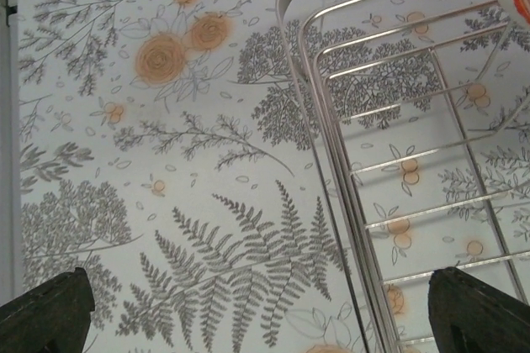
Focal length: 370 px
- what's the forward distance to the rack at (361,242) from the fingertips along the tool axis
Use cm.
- 1.8 cm
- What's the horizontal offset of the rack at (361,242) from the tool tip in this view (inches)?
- right 1.2 in
